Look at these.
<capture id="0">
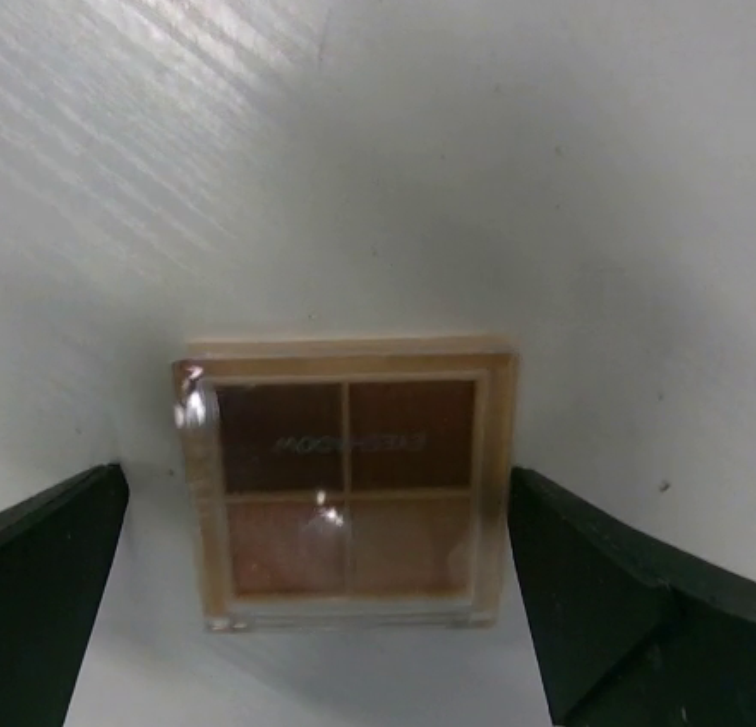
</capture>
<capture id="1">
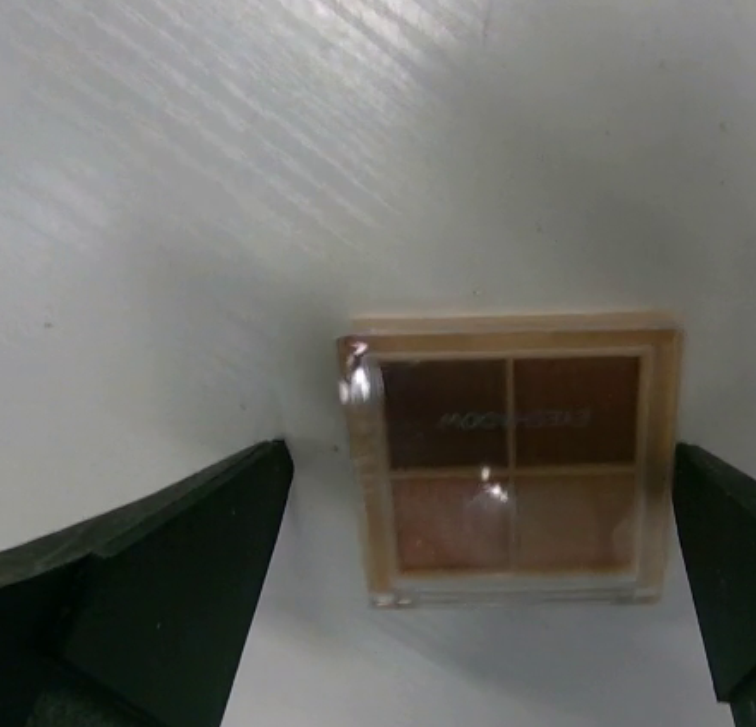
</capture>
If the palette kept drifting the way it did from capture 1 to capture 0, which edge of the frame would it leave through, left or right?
left
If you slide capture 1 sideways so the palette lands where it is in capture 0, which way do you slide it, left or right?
left
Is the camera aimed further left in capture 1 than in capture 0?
yes
